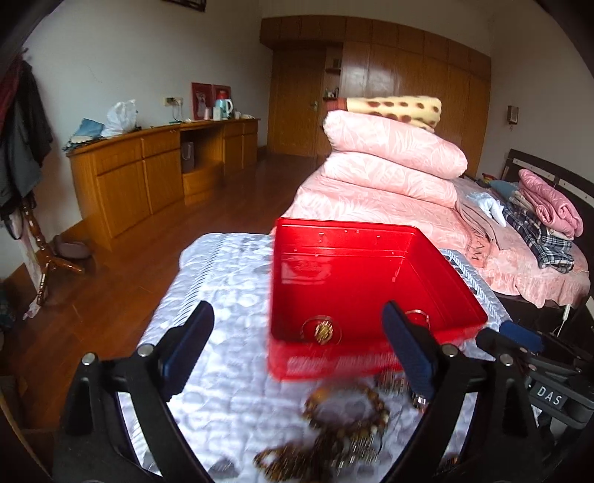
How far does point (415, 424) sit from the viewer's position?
0.485 feet

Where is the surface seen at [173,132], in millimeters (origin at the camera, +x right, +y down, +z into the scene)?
(-913, -817, 1348)

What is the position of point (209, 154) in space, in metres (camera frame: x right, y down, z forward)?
(-0.888, -0.895, 2.036)

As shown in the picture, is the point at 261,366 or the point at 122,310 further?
the point at 122,310

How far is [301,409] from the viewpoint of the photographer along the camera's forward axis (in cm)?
16.9

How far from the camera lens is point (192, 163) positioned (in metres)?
1.705

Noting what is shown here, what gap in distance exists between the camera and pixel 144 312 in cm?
81.3

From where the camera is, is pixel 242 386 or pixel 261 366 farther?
pixel 261 366

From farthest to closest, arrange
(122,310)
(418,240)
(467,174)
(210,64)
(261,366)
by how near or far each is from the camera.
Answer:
(467,174) → (210,64) → (122,310) → (418,240) → (261,366)

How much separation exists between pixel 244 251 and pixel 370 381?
27.7 centimetres

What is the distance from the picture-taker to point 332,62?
8.619 ft

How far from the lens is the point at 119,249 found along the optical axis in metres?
1.136

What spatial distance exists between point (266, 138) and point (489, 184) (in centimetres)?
351.8

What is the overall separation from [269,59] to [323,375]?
4.392m

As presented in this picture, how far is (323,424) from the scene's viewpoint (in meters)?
0.155

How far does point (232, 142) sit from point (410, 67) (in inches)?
104.83

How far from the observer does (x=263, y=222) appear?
161.8 cm

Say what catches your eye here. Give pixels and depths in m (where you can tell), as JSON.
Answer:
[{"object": "red box", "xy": [375, 238], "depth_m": 0.374}, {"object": "plain silver bangle", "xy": [418, 317]}, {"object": "wooden cabinet", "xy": [149, 175], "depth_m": 1.253}, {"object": "gold charm", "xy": [322, 331], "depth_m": 0.248}]
